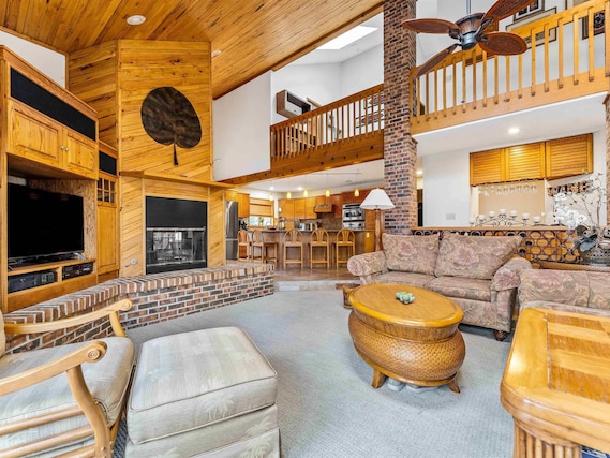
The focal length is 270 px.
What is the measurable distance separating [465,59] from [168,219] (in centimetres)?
484

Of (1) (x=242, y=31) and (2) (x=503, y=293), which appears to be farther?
(1) (x=242, y=31)

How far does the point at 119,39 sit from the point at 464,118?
187 inches

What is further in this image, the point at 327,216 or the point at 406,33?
the point at 327,216

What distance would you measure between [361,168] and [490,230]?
3.31 metres

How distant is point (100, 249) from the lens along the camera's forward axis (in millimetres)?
2869

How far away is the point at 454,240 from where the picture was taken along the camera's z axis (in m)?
3.42

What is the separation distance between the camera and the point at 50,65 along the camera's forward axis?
3.50m

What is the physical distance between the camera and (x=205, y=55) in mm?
4102

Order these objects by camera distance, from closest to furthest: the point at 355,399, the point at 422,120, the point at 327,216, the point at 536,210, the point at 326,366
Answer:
the point at 355,399 → the point at 326,366 → the point at 422,120 → the point at 536,210 → the point at 327,216

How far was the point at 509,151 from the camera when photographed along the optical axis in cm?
513

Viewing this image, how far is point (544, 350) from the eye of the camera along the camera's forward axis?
0.97m

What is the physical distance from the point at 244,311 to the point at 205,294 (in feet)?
1.85

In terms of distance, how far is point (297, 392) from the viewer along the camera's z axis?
5.71 feet

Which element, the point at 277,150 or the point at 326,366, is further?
the point at 277,150

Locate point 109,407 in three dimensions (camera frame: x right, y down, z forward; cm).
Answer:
(-73, 66, 99)

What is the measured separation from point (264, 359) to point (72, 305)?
191 centimetres

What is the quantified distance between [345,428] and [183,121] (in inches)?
160

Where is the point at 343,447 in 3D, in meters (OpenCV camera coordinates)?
(0.18, 1.04, 1.31)

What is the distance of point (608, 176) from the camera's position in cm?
334

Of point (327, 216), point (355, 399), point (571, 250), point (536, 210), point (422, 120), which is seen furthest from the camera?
point (327, 216)

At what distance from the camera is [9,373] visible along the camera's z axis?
1077mm

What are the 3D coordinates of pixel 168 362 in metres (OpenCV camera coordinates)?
(-0.60, 0.59, 1.18)
